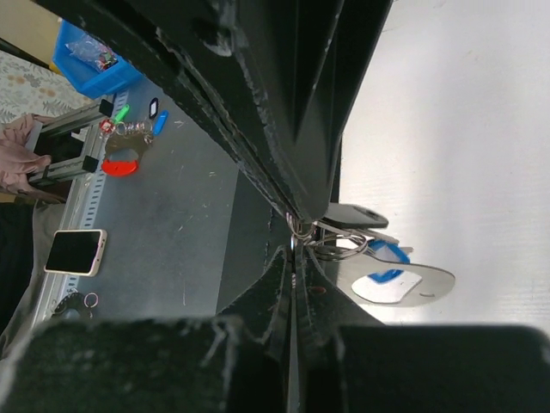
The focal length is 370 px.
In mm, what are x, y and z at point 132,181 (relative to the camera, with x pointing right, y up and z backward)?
(-243, 43, -652)

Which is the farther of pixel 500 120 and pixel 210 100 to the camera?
pixel 500 120

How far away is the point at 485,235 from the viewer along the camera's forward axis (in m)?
0.309

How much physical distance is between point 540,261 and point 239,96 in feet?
0.982

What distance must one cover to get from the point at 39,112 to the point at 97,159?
1864 mm

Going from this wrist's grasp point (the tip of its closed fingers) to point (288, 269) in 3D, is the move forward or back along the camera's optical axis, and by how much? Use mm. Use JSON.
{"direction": "back", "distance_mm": 33}

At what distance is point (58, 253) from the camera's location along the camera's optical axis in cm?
69.8

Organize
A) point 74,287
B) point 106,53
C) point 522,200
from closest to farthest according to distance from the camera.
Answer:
point 522,200 < point 74,287 < point 106,53

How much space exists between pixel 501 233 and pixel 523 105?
0.122 m

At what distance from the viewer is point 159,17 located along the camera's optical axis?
0.233 feet

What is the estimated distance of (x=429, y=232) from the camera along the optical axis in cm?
33.7

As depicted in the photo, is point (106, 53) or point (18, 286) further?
point (18, 286)

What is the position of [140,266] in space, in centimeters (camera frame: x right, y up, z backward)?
(-20.1, -9.0, -56.8)

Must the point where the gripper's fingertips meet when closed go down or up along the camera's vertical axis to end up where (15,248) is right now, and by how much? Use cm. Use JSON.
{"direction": "down", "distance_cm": 7.9}

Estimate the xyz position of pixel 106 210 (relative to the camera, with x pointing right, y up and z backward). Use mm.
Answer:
(-296, -7, -671)

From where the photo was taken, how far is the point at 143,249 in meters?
0.578

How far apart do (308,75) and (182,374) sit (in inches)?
3.54

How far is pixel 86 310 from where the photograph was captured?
609mm

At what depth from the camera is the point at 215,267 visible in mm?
480

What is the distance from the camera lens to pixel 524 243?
29.0cm

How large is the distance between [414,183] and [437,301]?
11.5cm

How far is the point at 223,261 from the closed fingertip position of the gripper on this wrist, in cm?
33.8

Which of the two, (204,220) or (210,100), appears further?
(204,220)

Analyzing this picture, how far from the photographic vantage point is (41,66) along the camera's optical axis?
228.2cm

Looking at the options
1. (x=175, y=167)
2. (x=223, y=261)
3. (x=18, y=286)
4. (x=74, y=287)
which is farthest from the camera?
(x=18, y=286)

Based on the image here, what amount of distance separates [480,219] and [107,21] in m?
0.324

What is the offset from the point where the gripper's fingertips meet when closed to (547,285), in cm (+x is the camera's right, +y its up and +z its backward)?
(20.4, -4.2, -12.3)
